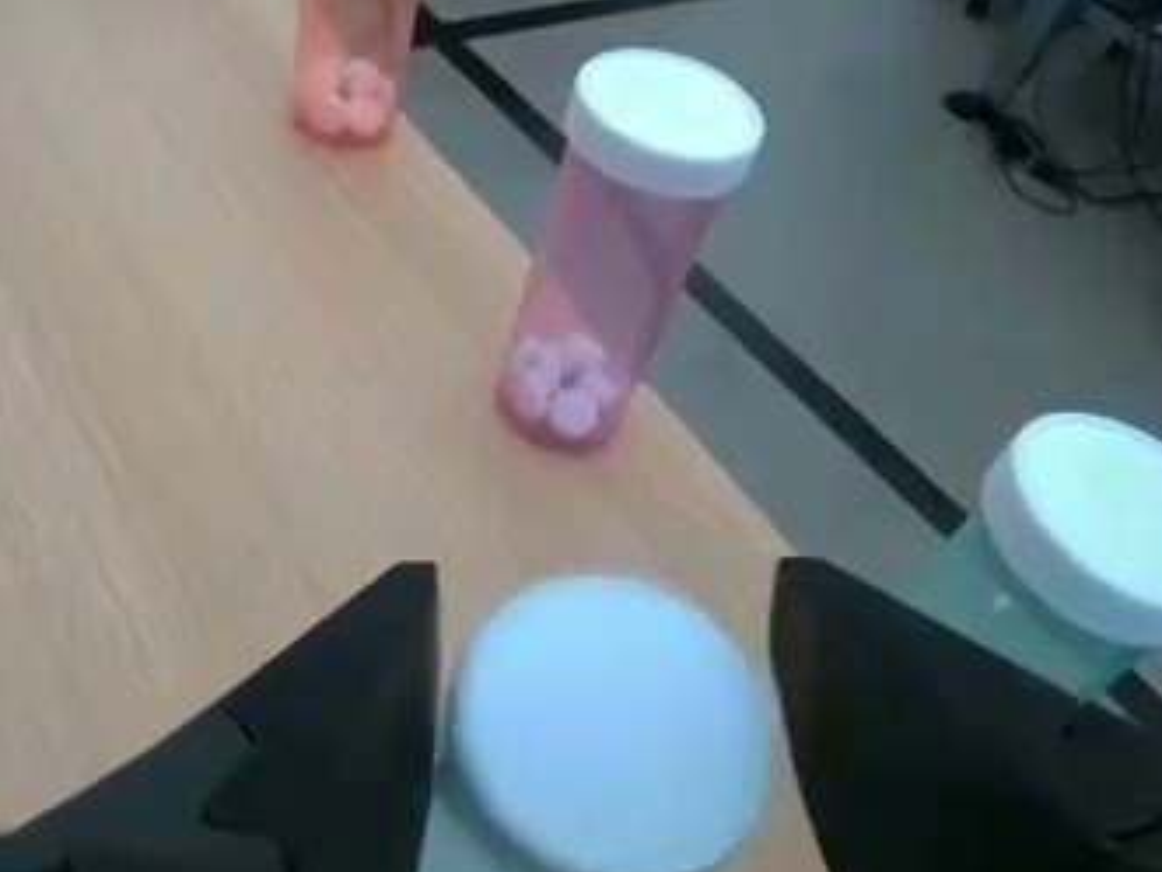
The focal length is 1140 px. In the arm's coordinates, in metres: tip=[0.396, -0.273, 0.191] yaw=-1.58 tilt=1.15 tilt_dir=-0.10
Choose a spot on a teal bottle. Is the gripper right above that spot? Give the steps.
Teal bottle: pixel (1093, 576)
Going straight down, the gripper lands at: (604, 602)
Offset right in the picture ≈ 0.051 m
Offset up in the picture ≈ 0.006 m
Picture right, in the arm's axes = (cos(yaw), sin(yaw)) = (cos(-1.58), sin(-1.58)) = (-0.009, -1.000)
Picture up, in the arm's axes = (-sin(yaw), cos(yaw)) = (1.000, -0.009)
Move = offset right × picture right + offset up × picture up = 0.051 × (-0.009, -1.000) + 0.006 × (1.000, -0.009) = (0.006, -0.051) m
New position = tip + move = (0.396, -0.273) + (0.006, -0.051) = (0.402, -0.324) m
Distance to move = √(0.006² + (-0.051)²) = 0.051 m
Lined up (within 0.02 m)? 0.051 ≥ 0.02, so no
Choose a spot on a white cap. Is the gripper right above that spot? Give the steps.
White cap: pixel (593, 726)
Going straight down, the gripper lands at: (604, 602)
Offset right in the picture ≈ -0.005 m
Offset up in the picture ≈ -0.019 m
Picture right, in the arm's axes = (cos(yaw), sin(yaw)) = (cos(-1.58), sin(-1.58)) = (-0.009, -1.000)
Picture up, in the arm's axes = (-sin(yaw), cos(yaw)) = (1.000, -0.009)
Move = offset right × picture right + offset up × picture up = -0.005 × (-0.009, -1.000) + (-0.019) × (1.000, -0.009) = (-0.019, 0.005) m
New position = tip + move = (0.396, -0.273) + (-0.019, 0.005) = (0.377, -0.268) m
Distance to move = √((-0.019)² + 0.005²) = 0.01965 m
Lined up (within 0.02 m)? 0.01965 < 0.02, so yes
